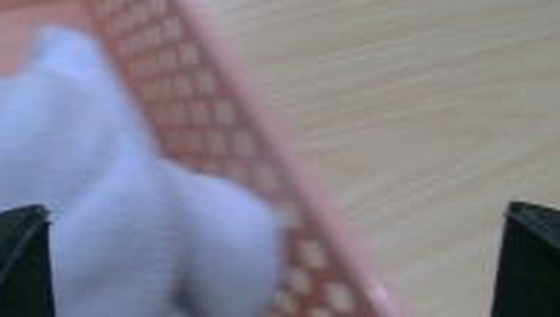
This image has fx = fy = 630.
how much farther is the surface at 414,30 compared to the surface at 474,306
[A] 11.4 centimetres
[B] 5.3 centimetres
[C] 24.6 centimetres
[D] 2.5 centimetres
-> A
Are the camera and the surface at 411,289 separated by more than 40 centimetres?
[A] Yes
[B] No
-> B
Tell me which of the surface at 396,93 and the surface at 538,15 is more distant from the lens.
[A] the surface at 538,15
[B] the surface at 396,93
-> A
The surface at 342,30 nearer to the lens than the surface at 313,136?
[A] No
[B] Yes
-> A
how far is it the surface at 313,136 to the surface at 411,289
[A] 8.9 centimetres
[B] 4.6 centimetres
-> A
